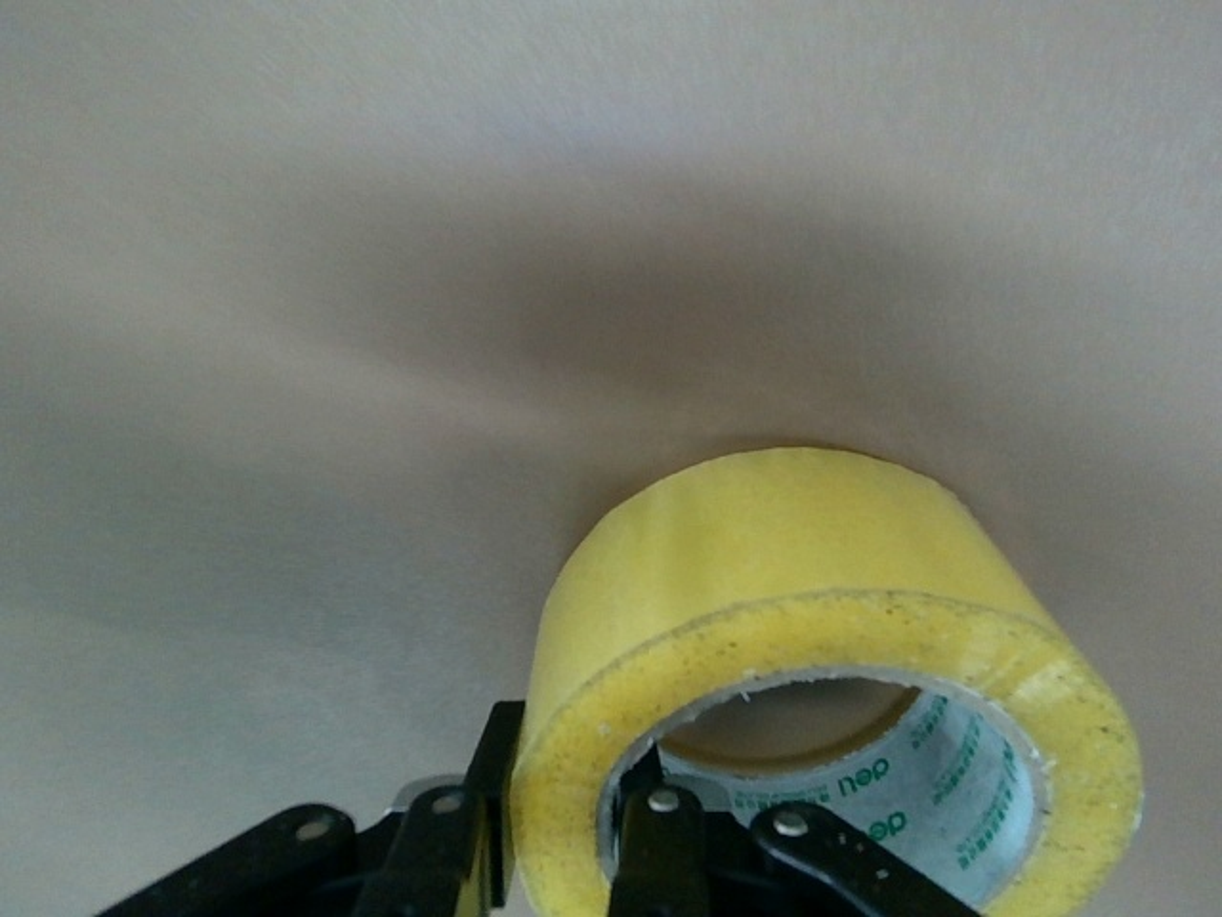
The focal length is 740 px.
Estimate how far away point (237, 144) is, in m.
0.126
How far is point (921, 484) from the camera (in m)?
0.148
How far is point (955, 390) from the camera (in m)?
0.145
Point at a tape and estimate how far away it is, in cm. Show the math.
Location: (774, 591)
Edges: (531, 682), (1102, 682)
Size in the image = 1102 - 531 = 571 px
Physical size: about 9.4 cm
Depth = focal length * physical size / size in the image = 740 * 9.4 / 571 = 12.2 cm
